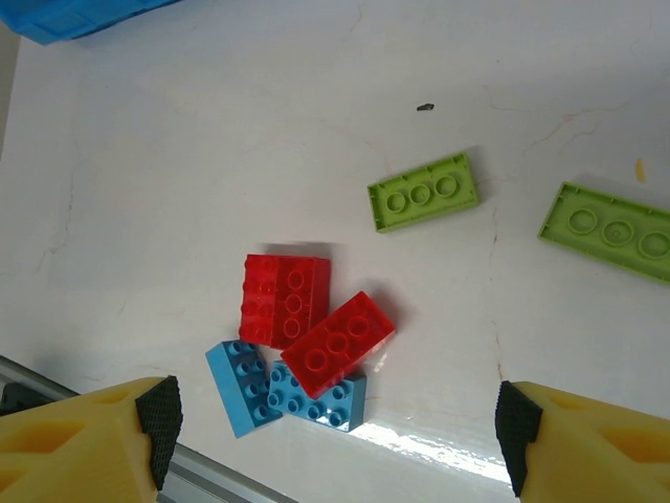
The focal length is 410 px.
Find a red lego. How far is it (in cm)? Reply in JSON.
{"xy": [319, 361], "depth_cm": 24.8}
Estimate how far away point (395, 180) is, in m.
0.260
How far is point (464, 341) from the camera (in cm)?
23.8
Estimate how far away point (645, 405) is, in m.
0.194
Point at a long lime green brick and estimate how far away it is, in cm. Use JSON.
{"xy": [618, 231], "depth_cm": 20.1}
